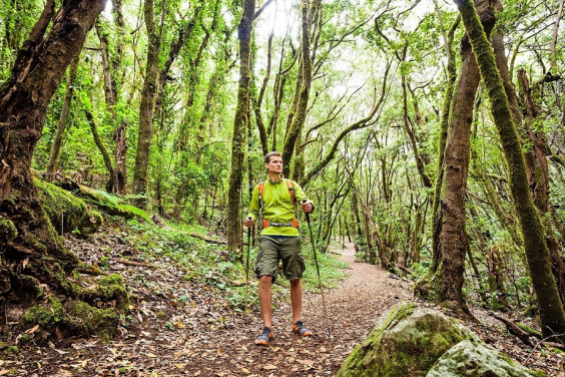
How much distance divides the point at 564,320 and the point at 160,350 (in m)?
5.87

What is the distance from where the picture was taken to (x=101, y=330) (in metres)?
3.71

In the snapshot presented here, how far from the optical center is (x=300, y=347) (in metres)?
4.10

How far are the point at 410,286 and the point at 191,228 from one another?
32.3 ft

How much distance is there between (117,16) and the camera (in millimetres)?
12989

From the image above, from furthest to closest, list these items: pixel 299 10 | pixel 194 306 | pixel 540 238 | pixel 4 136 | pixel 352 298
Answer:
1. pixel 299 10
2. pixel 352 298
3. pixel 194 306
4. pixel 540 238
5. pixel 4 136

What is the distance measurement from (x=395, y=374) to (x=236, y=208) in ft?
20.6

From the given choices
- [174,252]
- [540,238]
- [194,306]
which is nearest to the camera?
[540,238]

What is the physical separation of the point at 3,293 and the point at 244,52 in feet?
24.1

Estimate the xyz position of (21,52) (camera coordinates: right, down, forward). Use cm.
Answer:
(-337, -175, 373)

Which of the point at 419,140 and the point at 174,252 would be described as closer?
the point at 174,252

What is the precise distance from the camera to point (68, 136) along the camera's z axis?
337 inches

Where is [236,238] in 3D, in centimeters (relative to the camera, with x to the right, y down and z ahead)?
(-134, 144, 870)

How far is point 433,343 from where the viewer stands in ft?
8.14

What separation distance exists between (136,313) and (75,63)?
7.59 m

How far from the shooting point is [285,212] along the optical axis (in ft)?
15.6

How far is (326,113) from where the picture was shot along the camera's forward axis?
80.9ft

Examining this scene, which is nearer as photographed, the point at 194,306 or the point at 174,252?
the point at 194,306

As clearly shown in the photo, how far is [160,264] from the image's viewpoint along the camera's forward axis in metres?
6.60

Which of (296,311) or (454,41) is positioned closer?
(296,311)

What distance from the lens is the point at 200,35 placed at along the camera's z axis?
13.3 meters

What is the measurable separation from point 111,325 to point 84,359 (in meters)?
0.67

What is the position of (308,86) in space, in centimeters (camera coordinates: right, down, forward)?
(84, -340, 1002)
